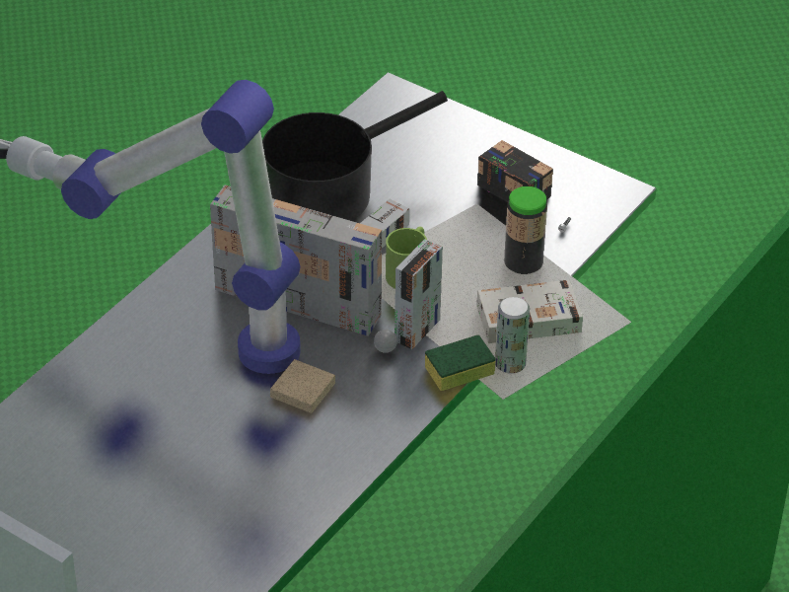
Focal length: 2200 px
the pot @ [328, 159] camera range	4.1 m
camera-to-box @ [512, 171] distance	4.0 m
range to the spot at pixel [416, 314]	3.7 m
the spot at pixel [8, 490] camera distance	3.5 m
